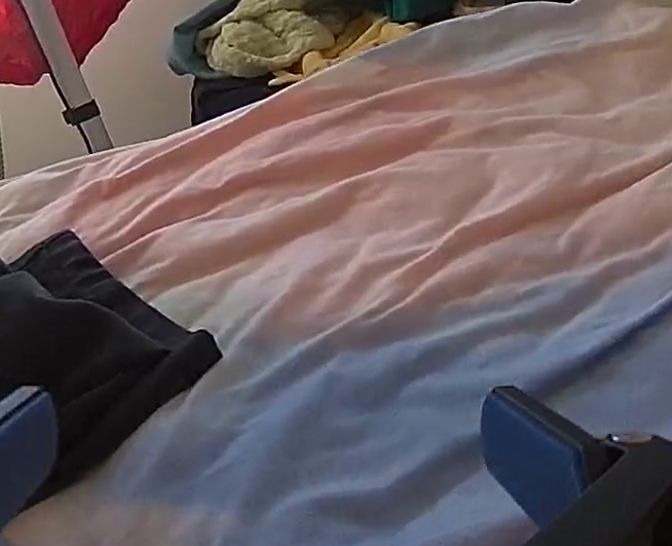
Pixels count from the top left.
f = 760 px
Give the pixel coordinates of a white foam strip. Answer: There isn't a white foam strip in this view.
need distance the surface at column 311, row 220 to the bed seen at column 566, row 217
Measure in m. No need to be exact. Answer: approx 0.17 meters
